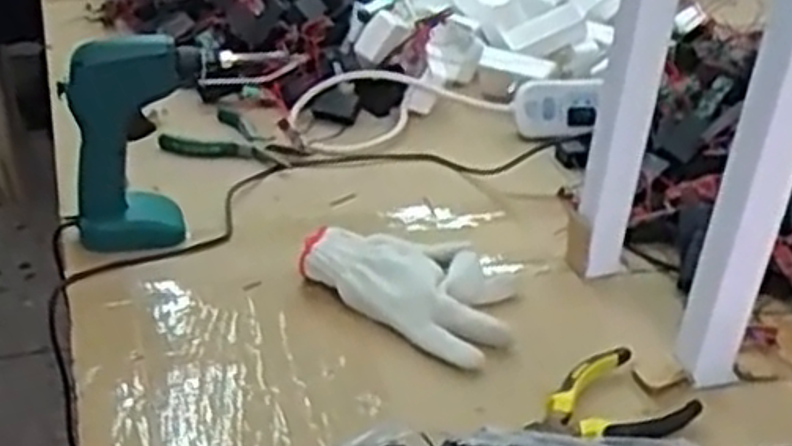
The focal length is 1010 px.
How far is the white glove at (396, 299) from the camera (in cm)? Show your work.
Edges: (318, 228), (512, 342)
Physical size ≈ 18.1 cm
Apparent size = sqrt((512 - 318)^2 + (342 - 228)^2) = 225 px
Depth = focal length * physical size / apparent size = 1010 * 18.1 / 225 = 81.2 cm
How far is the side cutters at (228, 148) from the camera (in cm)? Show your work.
Edges: (157, 140), (300, 153)
Physical size ≈ 14.6 cm
Apparent size = sqrt((300 - 157)^2 + (153 - 140)^2) = 144 px
Depth = focal length * physical size / apparent size = 1010 * 14.6 / 144 = 102.4 cm
